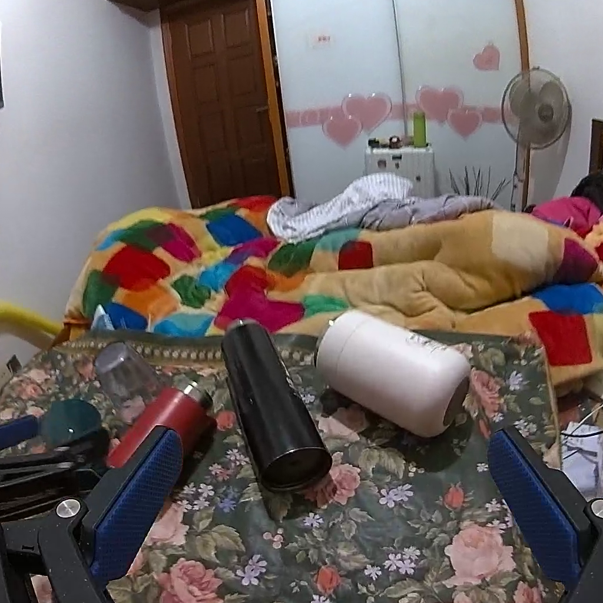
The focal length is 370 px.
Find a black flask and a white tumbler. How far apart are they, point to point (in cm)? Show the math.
Black flask: pixel (272, 404), depth ≈ 30.1 cm
White tumbler: pixel (394, 373), depth ≈ 29.9 cm
Gap in the image plane ≈ 10.5 cm
Depth gap = 30.1 − 29.9 = 0.2 cm
Distance = √(gap in the image plane² + depth gap²) = √(10.5² + 0.2²) = 10.5 cm
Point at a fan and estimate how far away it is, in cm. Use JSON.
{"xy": [534, 105], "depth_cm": 125.3}
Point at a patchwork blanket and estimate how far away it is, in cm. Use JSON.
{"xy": [343, 275], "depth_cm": 74.3}
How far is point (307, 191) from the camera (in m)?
2.089
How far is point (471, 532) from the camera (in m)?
0.241
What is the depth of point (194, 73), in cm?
209.5
